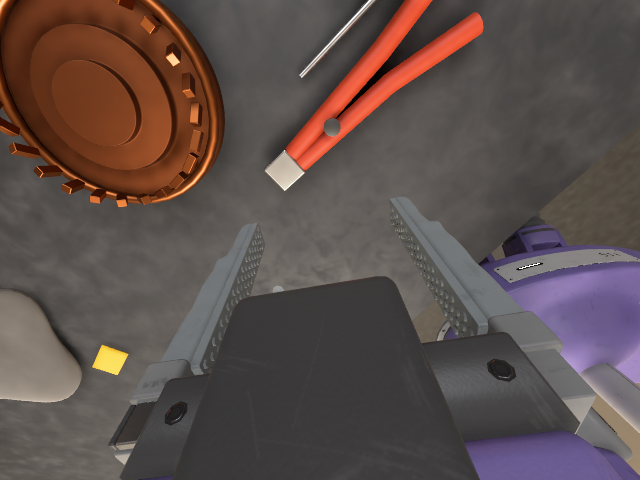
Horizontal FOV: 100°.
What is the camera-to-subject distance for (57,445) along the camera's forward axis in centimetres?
70.6

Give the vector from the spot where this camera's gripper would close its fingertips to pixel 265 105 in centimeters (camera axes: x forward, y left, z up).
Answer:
(15.8, 6.9, 15.3)

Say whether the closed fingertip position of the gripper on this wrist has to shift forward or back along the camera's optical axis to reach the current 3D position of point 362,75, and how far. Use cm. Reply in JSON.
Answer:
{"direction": "forward", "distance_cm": 12.6}

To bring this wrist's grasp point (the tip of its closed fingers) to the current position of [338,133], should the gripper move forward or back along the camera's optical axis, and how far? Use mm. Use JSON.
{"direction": "forward", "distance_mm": 155}

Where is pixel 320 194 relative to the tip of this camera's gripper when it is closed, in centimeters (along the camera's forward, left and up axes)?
(21.5, 0.2, 5.4)

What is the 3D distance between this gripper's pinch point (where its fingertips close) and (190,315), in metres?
0.094

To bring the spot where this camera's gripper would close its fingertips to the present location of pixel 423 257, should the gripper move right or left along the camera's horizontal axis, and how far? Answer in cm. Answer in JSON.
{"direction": "right", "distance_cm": 4.0}

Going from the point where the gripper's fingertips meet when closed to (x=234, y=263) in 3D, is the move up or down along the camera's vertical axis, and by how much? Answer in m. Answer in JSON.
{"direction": "down", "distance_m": 0.022}

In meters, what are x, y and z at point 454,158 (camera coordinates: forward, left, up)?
(0.363, -0.182, 0.111)

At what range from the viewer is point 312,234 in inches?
16.35

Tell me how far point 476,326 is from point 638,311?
0.677 m

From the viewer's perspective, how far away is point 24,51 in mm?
275

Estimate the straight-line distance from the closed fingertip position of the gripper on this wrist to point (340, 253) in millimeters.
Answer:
269

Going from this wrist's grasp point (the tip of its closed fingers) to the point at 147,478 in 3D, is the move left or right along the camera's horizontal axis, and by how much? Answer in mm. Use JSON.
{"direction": "left", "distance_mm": 34}

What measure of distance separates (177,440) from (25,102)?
1.419ft

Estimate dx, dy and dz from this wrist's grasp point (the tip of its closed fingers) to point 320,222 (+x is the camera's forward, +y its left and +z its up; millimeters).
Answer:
(237, 2, 16)

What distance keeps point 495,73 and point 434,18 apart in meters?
0.097

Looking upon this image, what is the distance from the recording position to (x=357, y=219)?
0.405 meters

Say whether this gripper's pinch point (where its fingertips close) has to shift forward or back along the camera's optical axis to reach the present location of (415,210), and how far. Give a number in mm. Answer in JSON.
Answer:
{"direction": "back", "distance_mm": 26}

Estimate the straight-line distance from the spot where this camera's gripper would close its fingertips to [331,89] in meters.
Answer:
0.227
